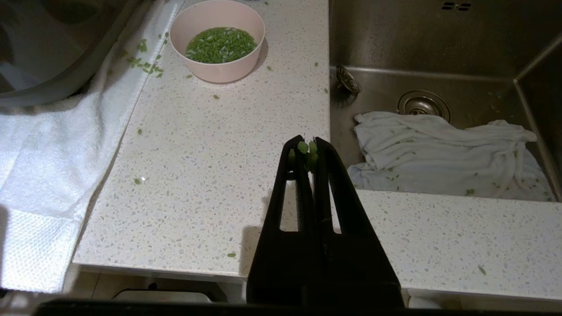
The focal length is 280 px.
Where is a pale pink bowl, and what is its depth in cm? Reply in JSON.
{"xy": [215, 13], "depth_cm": 39.0}
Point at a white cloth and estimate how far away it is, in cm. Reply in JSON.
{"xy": [428, 157], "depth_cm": 57.2}
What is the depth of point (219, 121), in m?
0.360
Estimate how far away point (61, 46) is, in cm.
33.5
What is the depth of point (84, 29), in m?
0.354
